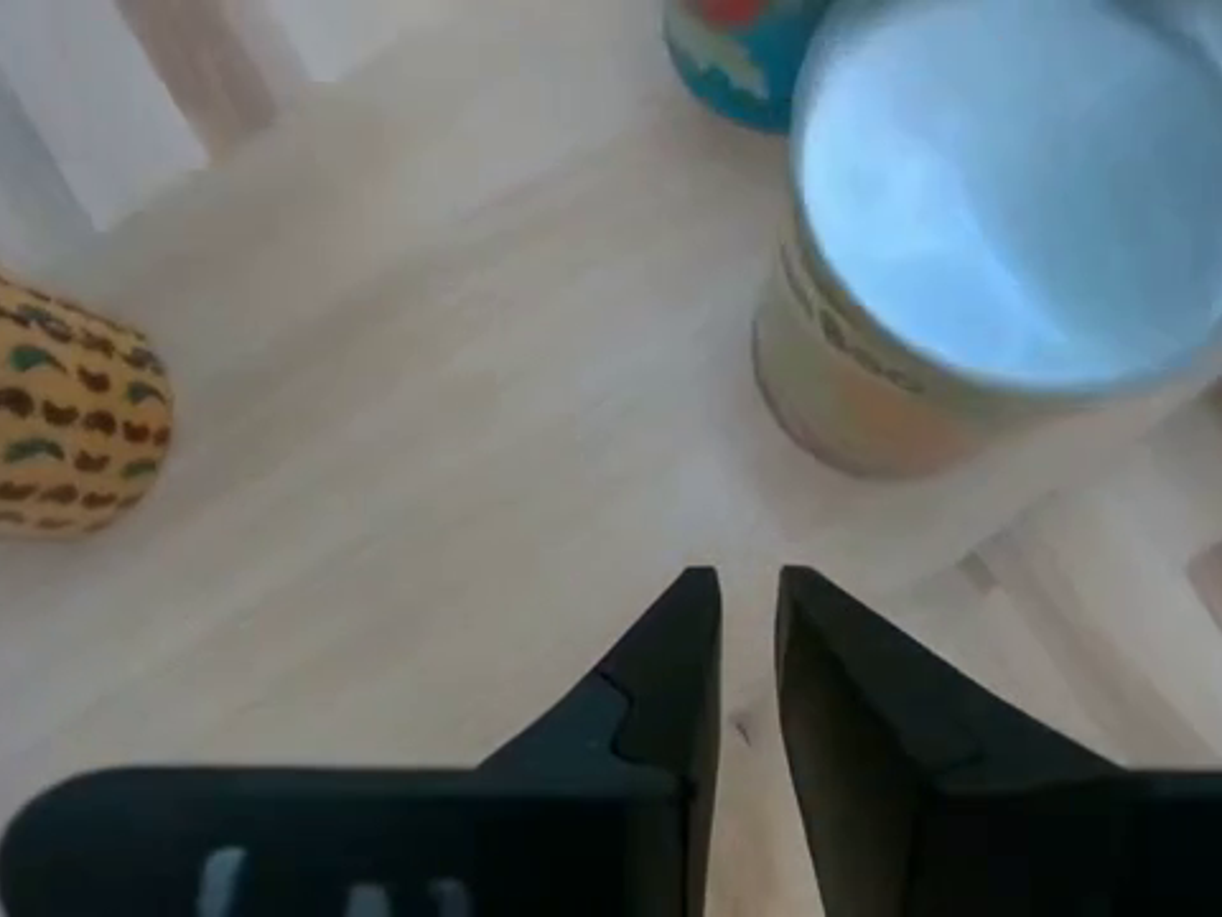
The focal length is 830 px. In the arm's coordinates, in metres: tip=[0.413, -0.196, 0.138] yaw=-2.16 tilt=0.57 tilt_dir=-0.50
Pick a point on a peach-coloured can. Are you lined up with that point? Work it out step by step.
Peach-coloured can: pixel (1024, 217)
Going straight down, the gripper lands at: (737, 619)
Error right in the image ≈ 0.037 m
Error up in the image ≈ 0.050 m
Image right, in the arm's axes = (cos(yaw), sin(yaw)) = (cos(-2.16), sin(-2.16)) = (-0.556, -0.831)
Image up, in the arm's axes = (-sin(yaw), cos(yaw)) = (0.831, -0.556)
Move = error right * image right + error up * image up = 0.037 * (-0.556, -0.831) + 0.050 * (0.831, -0.556) = (0.021, -0.059) m
New position = tip + move = (0.413, -0.196) + (0.021, -0.059) = (0.434, -0.255) m
Length of the move = sqrt(0.021^2 + (-0.059)^2) = 0.063 m
Lined up (within 0.02 m)? 0.063 >= 0.02, so no
